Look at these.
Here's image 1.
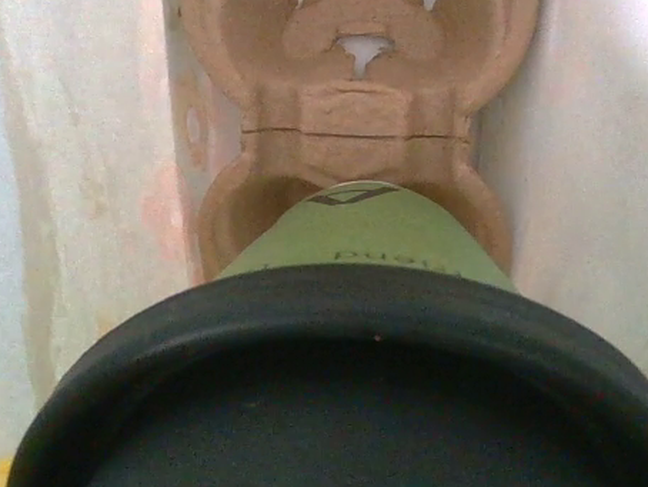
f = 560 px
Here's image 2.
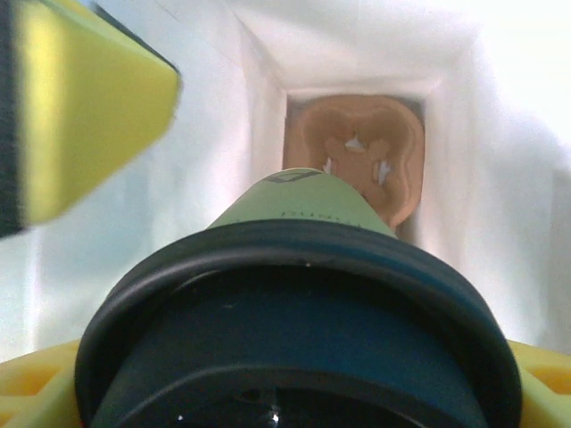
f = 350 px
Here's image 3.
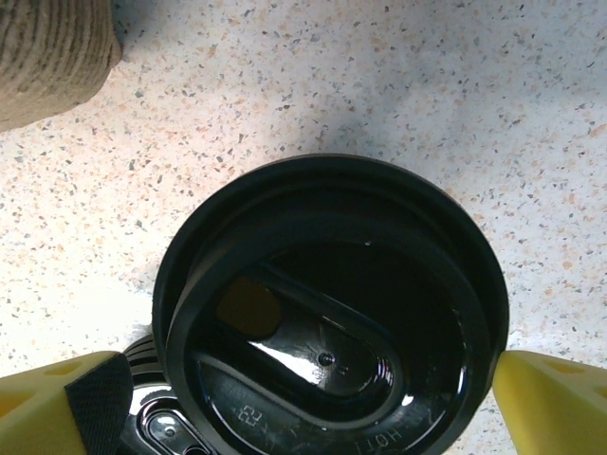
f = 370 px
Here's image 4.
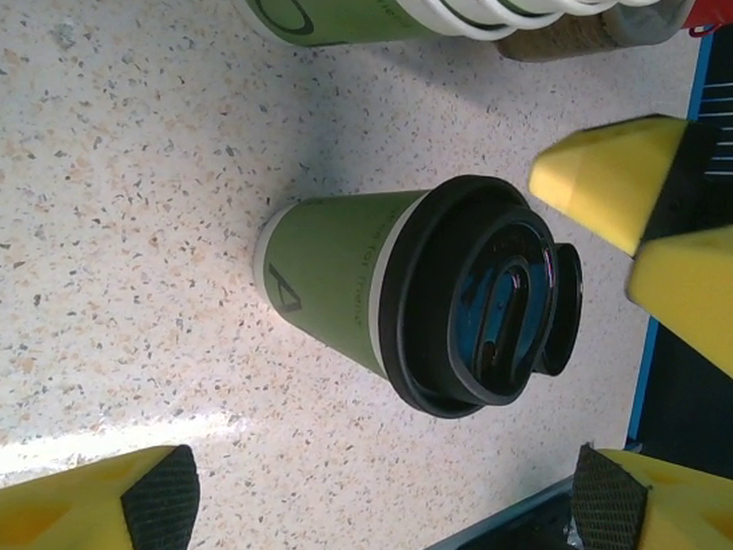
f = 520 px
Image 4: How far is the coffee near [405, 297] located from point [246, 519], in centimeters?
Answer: 18.0 cm
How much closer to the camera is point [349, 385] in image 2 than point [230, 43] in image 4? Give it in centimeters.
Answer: 18.1 cm
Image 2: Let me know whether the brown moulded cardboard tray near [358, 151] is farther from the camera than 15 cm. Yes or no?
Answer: Yes
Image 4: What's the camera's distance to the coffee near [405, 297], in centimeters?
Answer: 15.9 cm
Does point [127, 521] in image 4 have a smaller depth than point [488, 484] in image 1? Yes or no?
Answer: No
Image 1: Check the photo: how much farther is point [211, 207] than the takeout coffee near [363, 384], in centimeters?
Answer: 11.2 cm
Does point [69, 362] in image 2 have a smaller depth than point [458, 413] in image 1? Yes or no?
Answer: No
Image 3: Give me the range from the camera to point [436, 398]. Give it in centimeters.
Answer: 8.6 cm
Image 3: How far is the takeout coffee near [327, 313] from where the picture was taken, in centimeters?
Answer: 8.0 cm
